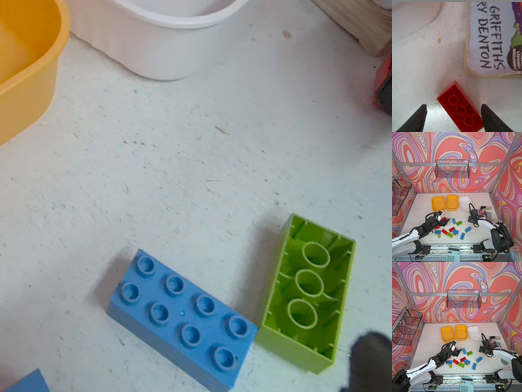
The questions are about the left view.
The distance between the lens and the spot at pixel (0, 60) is 33.8 centimetres.
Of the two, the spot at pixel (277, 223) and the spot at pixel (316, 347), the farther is the spot at pixel (277, 223).
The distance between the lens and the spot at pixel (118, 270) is 28.8 centimetres.
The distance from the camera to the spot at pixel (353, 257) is 32.6 centimetres.
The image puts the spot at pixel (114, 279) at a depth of 28.5 centimetres.
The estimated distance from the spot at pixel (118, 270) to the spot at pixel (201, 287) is 4.4 centimetres.
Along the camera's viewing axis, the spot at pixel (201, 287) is 29.5 centimetres out.
